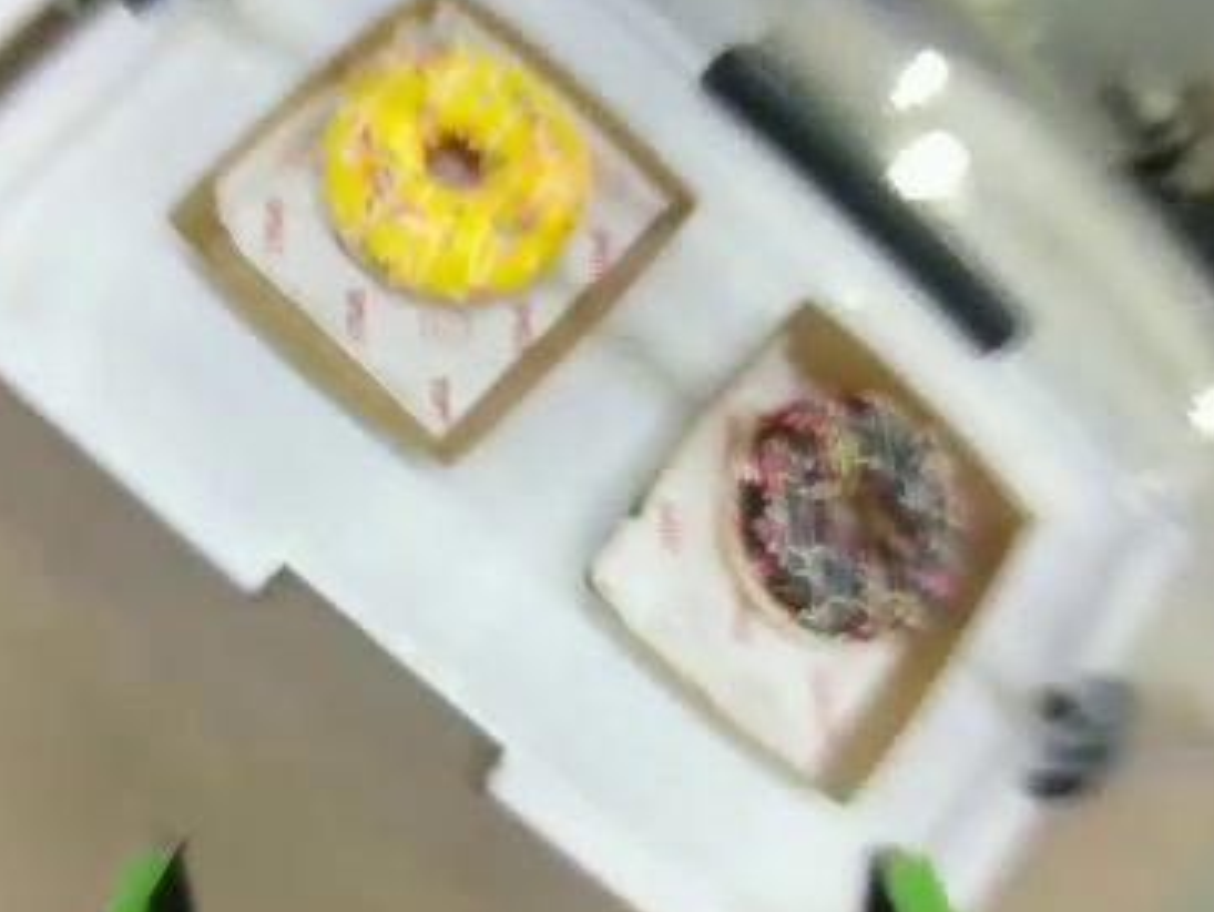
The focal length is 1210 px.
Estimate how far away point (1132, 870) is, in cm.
47.4
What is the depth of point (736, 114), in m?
0.248
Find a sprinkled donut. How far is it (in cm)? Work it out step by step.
Pixel: (849, 504)
Edge pixels: (848, 394), (848, 637)
Size in pixels = 637 − 394 = 243 px
Physical size ≈ 8.8 cm
Distance = focal length × physical size / size in pixels = 1210 × 8.8 / 243 = 43.8 cm
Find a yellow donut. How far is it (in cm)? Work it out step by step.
Pixel: (450, 148)
Edge pixels: (333, 113), (571, 232)
Size in pixels = √((571 − 333)² + (232 − 113)²) = 266 px
Physical size ≈ 9.3 cm
Distance = focal length × physical size / size in pixels = 1210 × 9.3 / 266 = 42.3 cm
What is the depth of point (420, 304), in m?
0.426
